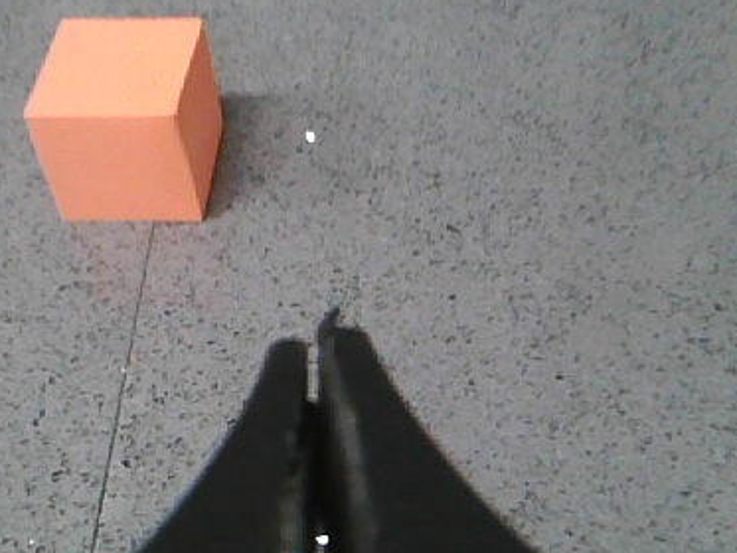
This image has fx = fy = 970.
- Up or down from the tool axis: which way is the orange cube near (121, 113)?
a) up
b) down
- b
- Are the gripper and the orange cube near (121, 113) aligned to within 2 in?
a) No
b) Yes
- a
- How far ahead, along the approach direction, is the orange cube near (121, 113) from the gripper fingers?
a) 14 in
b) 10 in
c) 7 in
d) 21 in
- b
